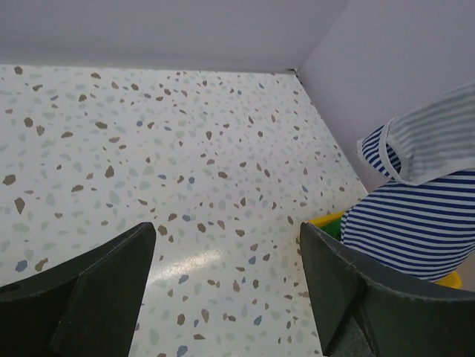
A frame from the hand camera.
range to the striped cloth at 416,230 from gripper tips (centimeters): 36.9
